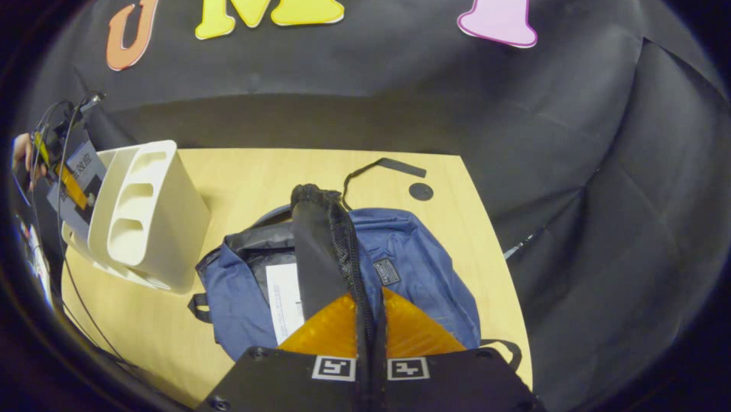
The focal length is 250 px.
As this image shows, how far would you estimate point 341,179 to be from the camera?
1.833ft

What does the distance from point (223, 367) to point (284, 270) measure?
0.729ft

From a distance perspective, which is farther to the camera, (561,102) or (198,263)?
(561,102)

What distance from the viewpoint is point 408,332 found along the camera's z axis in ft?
0.317

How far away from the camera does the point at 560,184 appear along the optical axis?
571 mm

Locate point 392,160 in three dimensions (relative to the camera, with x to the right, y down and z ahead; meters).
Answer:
(0.067, -0.128, 0.607)

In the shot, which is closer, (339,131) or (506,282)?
(506,282)

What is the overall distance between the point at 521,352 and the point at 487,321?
100 millimetres

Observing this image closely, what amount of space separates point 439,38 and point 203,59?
0.515 meters

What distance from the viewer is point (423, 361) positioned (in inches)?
2.75

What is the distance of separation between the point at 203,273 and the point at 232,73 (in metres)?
0.469

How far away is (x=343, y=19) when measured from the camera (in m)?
0.344

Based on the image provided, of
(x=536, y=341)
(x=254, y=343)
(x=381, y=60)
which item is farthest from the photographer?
(x=536, y=341)

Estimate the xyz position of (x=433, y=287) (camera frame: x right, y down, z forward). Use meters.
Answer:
(0.101, 0.135, 0.344)

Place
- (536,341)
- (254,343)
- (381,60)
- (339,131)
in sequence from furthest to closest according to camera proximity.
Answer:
(536,341), (339,131), (381,60), (254,343)

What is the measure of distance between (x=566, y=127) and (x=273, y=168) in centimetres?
74.2

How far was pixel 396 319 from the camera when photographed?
0.357 feet

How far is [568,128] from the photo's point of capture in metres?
0.449

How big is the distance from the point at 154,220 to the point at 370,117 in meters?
0.476

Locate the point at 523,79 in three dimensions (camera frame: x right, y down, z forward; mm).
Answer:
(333, -304, 392)

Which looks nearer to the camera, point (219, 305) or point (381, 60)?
point (219, 305)

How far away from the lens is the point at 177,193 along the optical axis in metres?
0.331

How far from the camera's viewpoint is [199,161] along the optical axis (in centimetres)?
58.8
